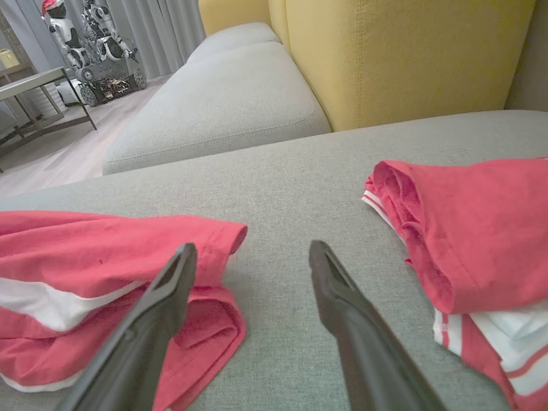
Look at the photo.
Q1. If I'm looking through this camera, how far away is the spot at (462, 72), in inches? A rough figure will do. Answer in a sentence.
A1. The spot at (462, 72) has a depth from the camera of 21 inches.

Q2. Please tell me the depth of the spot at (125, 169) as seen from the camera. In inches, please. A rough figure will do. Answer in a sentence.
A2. Measured from the camera, the spot at (125, 169) is 25 inches away.

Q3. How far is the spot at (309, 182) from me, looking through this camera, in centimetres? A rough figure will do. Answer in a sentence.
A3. From where the picture was taken, the spot at (309, 182) is about 33 centimetres away.

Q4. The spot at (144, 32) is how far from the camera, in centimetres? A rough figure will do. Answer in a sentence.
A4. The spot at (144, 32) sits 329 centimetres from the camera.

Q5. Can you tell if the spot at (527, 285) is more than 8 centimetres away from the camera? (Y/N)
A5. Y.

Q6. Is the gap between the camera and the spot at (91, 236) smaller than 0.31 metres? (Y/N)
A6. Y.

